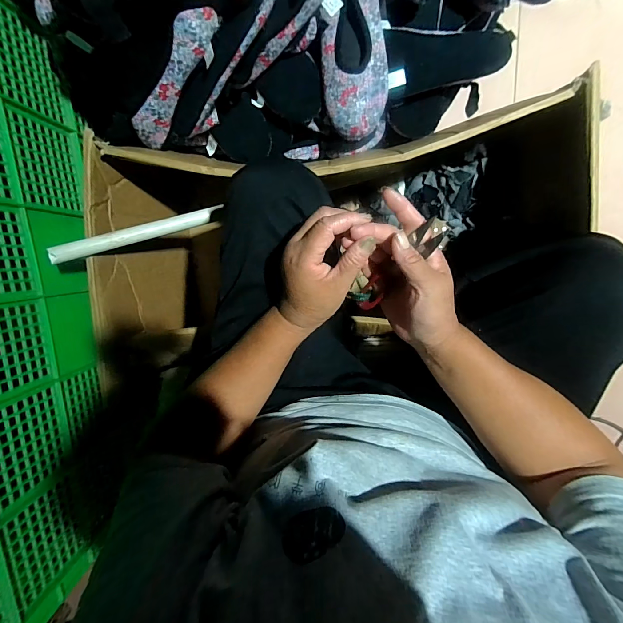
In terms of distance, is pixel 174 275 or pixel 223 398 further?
pixel 174 275

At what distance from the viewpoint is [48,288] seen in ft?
1.82

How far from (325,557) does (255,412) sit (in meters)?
0.19

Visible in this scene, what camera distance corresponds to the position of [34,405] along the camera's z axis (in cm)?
52.3

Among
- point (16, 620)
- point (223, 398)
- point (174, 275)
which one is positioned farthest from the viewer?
point (174, 275)

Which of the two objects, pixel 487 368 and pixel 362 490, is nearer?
pixel 362 490

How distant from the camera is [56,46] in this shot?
1.991ft

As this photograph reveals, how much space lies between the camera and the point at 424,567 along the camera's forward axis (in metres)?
0.20

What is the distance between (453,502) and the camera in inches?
9.87

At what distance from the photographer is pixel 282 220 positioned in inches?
14.72

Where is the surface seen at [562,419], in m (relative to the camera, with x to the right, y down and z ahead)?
(0.248, 0.107, 0.335)

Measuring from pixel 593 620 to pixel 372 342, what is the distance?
0.40 meters

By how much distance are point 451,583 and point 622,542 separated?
15.8 centimetres

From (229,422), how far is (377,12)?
1.949 feet

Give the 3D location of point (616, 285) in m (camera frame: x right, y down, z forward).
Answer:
(0.310, -0.027, 0.345)

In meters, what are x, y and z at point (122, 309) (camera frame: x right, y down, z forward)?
(-0.332, -0.004, 0.596)

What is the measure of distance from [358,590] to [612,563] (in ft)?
0.67

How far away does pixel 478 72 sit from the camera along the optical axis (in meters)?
0.53

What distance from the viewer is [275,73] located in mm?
548

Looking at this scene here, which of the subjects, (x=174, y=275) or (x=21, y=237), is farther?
(x=174, y=275)

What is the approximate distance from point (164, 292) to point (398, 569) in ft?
2.11

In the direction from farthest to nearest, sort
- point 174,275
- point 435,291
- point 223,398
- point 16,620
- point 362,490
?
1. point 174,275
2. point 16,620
3. point 223,398
4. point 435,291
5. point 362,490

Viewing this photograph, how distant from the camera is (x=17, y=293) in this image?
0.51 m
